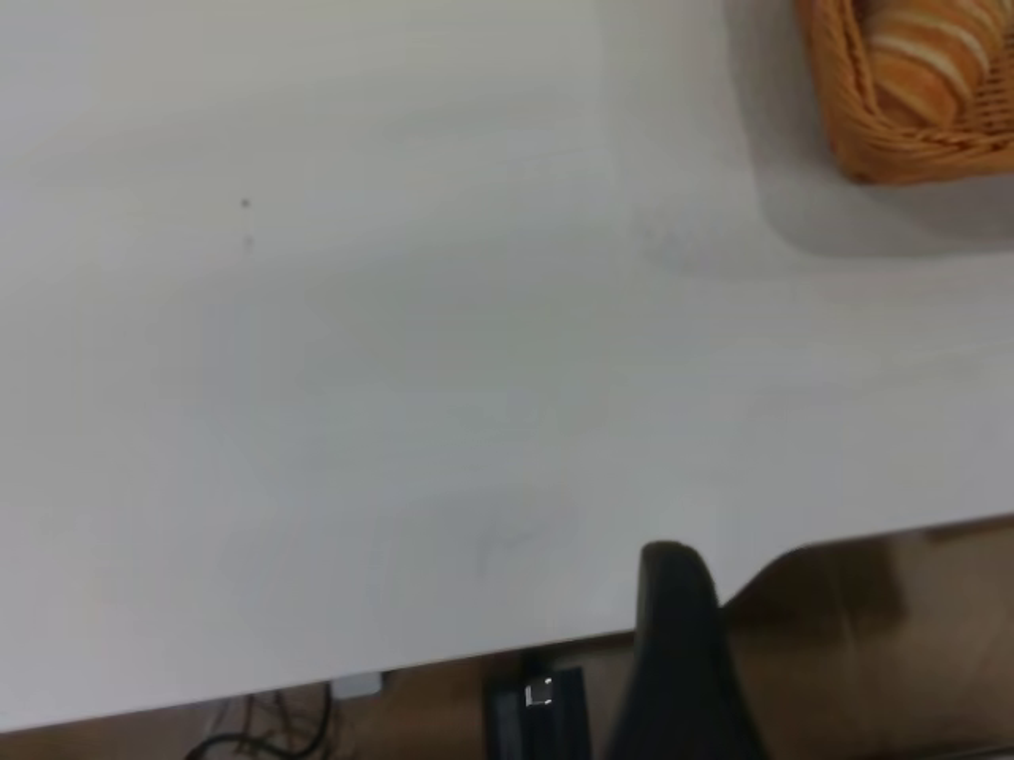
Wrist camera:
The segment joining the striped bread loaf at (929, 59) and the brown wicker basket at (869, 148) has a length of 7 centimeters.
